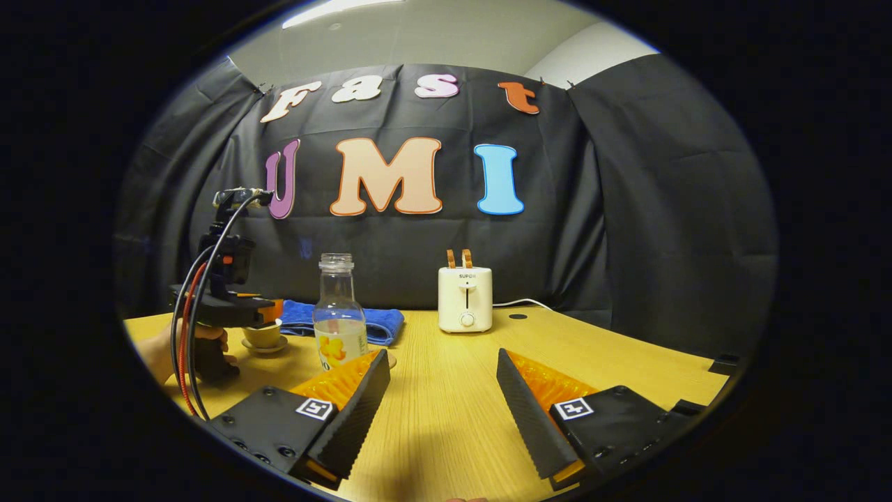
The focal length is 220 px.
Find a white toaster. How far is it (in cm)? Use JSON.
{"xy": [463, 283], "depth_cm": 49.3}
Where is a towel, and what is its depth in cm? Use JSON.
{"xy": [302, 319], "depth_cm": 42.8}
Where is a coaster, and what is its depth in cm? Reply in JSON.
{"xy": [283, 340], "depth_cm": 29.3}
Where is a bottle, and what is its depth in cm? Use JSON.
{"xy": [339, 316], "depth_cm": 20.7}
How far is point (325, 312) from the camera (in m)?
0.20
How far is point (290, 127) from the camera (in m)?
0.63
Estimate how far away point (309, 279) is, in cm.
68.9
